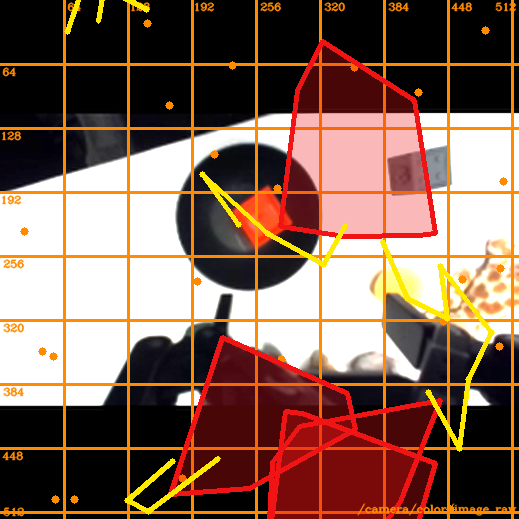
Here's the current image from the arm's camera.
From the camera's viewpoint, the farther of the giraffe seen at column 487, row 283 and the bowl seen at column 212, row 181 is the giraffe.
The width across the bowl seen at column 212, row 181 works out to 18 centimeters.
